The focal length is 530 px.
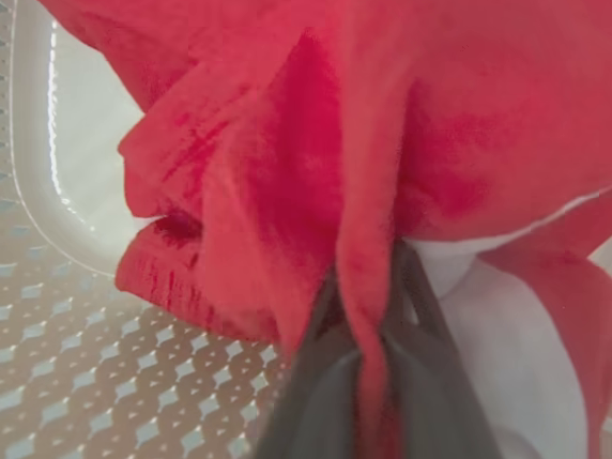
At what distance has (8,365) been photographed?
0.566ft

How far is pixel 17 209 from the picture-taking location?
0.211 meters

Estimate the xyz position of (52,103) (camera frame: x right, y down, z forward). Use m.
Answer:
(-0.094, -0.048, 0.214)

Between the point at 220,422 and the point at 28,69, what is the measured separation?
0.470ft

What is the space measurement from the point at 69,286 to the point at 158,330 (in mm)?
37

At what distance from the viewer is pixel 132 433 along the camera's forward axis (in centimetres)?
15.9

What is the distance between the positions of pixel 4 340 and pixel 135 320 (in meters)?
0.040

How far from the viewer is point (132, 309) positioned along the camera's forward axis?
207mm

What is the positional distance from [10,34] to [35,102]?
0.081ft

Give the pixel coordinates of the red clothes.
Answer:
[480,70]

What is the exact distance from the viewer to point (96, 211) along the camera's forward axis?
23.1cm

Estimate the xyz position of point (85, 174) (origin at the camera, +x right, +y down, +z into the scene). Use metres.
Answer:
(-0.087, -0.022, 0.227)

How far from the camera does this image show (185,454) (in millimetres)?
155

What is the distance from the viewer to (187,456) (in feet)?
0.508

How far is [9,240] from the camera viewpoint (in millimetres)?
204
